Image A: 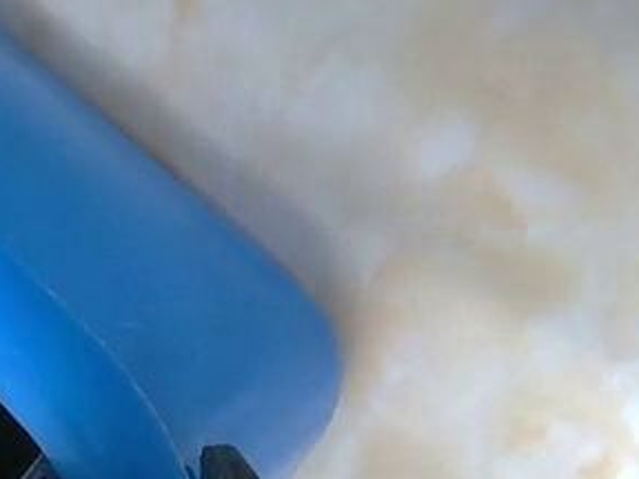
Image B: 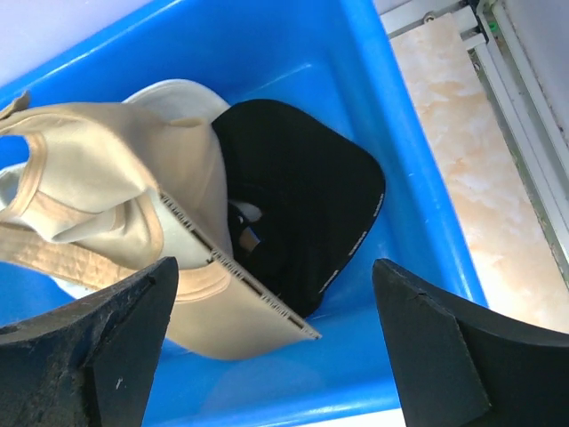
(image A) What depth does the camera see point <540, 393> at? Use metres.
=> Point <540, 393> lies at roughly 0.218 m from the camera.
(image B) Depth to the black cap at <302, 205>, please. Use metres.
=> The distance between the camera and the black cap at <302, 205> comes out to 0.293 m.
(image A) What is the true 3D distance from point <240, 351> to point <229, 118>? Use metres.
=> The estimated distance from point <229, 118> to point <240, 351> is 0.074 m.
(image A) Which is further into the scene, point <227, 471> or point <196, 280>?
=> Of point <227, 471> and point <196, 280>, the camera is farther from point <196, 280>.
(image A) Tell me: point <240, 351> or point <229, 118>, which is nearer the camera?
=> Comparing how far point <240, 351> and point <229, 118> are from the camera, the nearer is point <240, 351>.
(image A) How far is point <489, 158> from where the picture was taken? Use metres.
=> The range from the camera to point <489, 158> is 0.215 m.
